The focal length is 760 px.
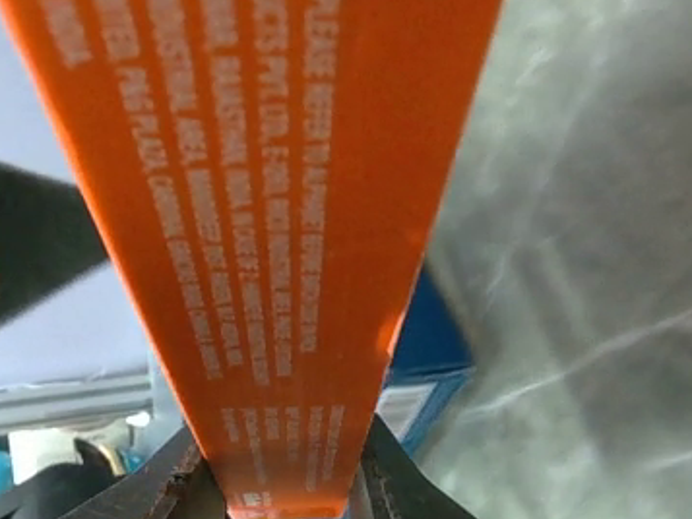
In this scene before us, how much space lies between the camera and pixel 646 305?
17.9 centimetres

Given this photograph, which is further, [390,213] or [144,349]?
[144,349]

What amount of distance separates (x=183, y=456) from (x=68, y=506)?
27.8 centimetres

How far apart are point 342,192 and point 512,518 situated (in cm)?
19.4

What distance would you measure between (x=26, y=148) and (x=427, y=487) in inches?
19.65

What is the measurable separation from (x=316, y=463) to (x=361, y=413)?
2.1cm

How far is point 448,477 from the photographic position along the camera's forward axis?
0.852 ft

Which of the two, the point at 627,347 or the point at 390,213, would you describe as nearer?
the point at 390,213

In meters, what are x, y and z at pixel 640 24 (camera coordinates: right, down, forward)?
(0.066, -0.052, 0.178)

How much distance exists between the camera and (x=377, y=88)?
52mm

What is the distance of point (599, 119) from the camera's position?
191 millimetres

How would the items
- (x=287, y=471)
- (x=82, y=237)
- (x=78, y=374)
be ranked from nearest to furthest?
(x=287, y=471)
(x=82, y=237)
(x=78, y=374)

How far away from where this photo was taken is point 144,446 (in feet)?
2.525

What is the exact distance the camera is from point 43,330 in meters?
0.663

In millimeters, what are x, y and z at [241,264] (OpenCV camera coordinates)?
(-9, 1, 68)

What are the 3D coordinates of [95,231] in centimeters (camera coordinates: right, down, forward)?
(-7.3, -0.8, 22.2)

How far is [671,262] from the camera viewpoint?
0.172 metres

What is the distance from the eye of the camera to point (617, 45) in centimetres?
18.5

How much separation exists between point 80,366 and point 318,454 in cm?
65.8

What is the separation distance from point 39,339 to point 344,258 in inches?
26.18

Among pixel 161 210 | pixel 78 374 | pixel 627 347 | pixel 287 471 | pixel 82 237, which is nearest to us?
pixel 161 210

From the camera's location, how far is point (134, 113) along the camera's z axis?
0.170ft
